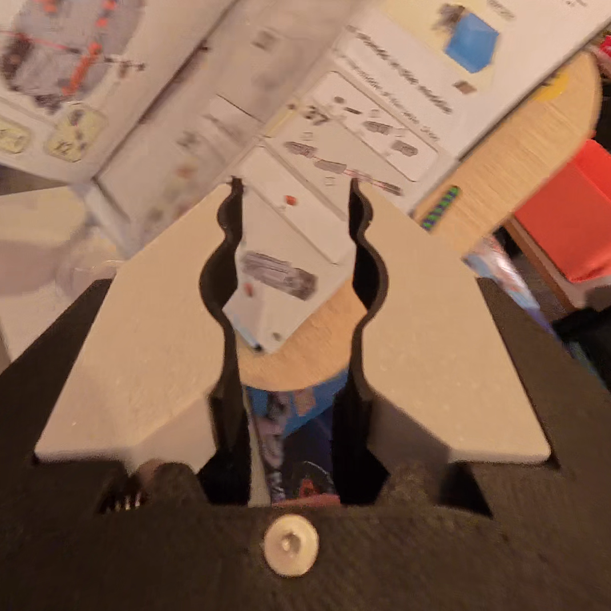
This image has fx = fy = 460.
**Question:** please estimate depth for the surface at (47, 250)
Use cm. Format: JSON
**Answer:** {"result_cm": 37.8}

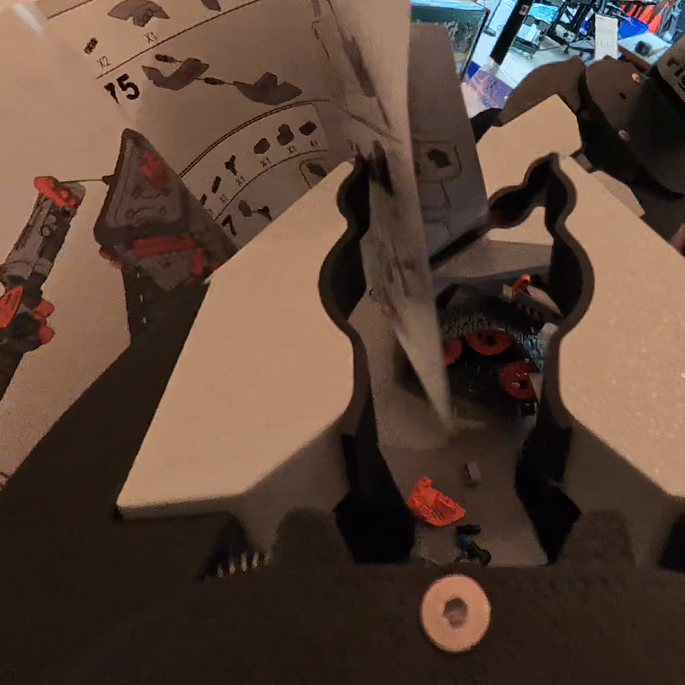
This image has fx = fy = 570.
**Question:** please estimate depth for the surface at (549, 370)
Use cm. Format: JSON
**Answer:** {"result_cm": 7.6}

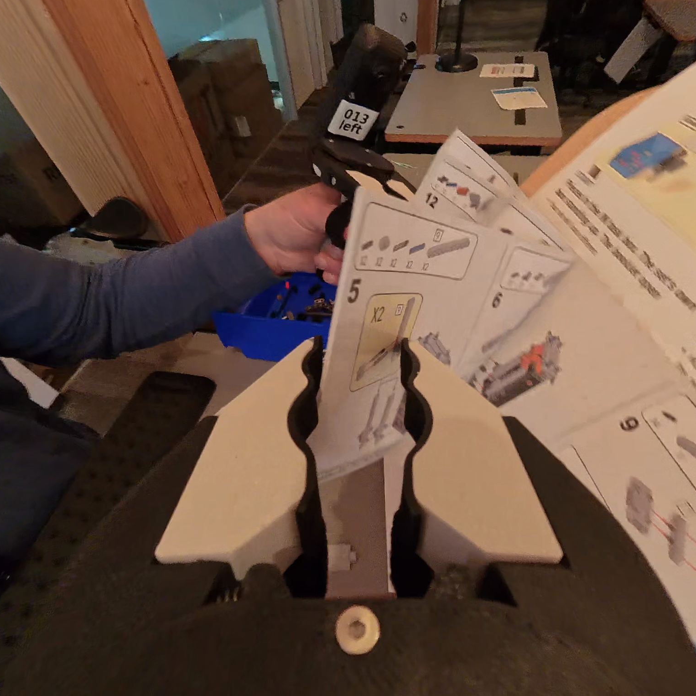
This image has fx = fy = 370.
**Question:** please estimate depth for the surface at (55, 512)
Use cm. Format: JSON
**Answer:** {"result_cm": 39.4}

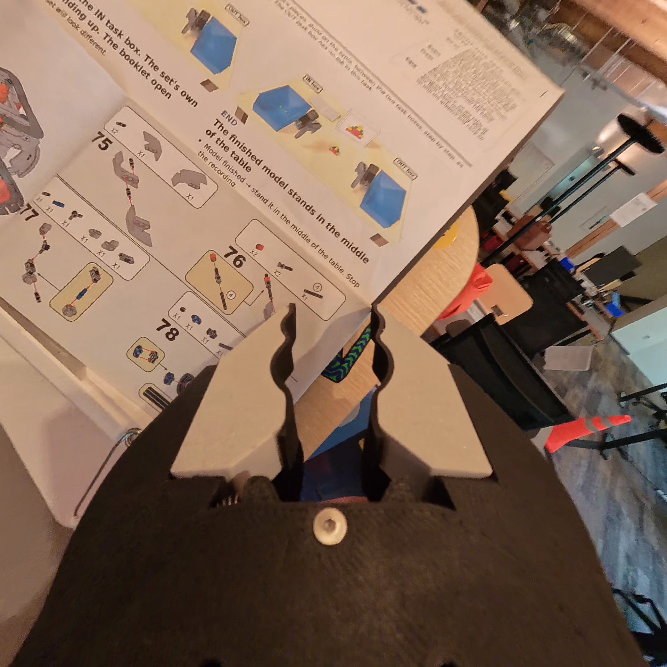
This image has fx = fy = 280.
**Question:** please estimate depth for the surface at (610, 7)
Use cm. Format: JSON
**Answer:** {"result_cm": 397.9}

